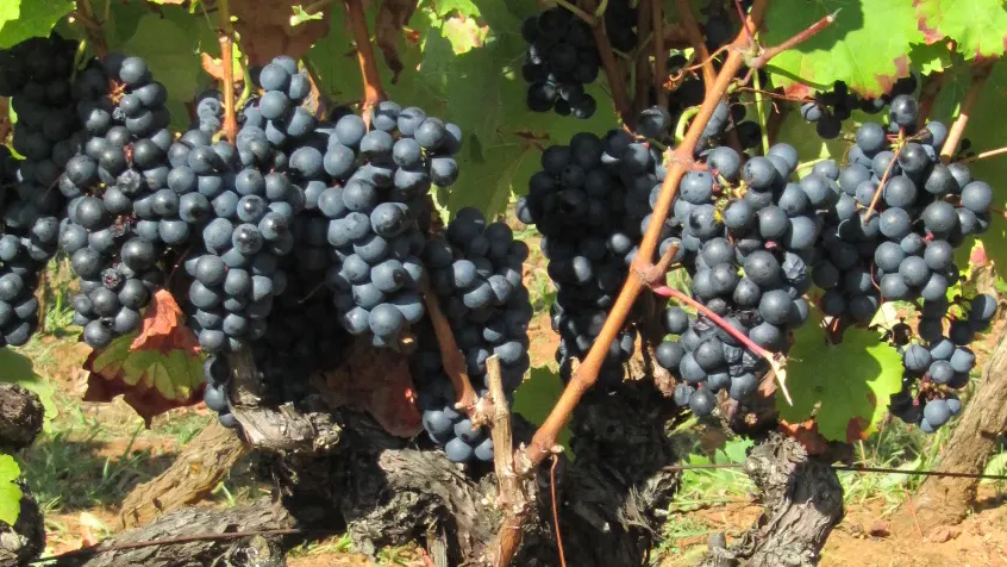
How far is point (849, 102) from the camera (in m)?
1.723
